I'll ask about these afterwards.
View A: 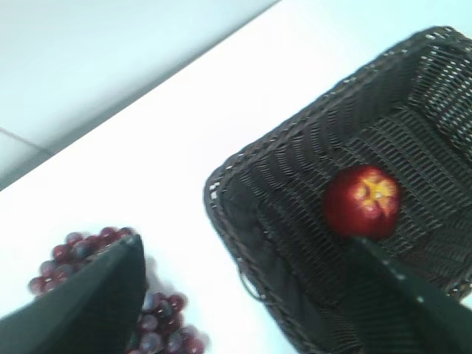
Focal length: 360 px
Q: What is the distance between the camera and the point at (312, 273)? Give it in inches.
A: That's 14 inches.
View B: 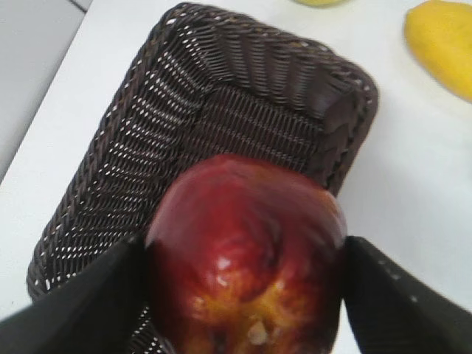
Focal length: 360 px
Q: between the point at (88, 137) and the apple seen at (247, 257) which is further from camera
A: The point at (88, 137) is farther.
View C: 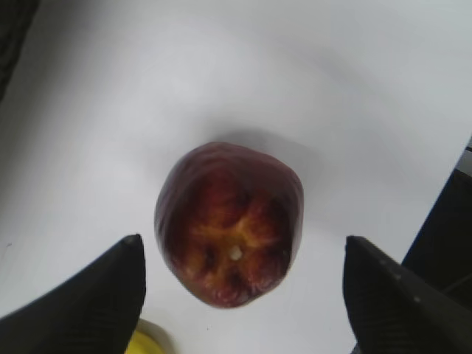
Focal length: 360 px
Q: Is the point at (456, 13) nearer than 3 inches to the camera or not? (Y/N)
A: N
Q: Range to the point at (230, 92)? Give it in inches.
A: 7 inches or so.
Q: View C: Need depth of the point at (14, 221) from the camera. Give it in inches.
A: 7 inches or so.
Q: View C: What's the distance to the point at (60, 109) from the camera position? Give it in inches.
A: 7 inches, roughly.
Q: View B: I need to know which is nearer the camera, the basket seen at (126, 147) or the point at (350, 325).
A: The point at (350, 325) sits closer.
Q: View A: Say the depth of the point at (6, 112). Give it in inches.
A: Looks like 14 inches.
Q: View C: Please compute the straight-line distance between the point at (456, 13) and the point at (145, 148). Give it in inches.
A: I get 6 inches.
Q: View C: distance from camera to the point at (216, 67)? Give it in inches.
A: Its depth is about 7 inches.
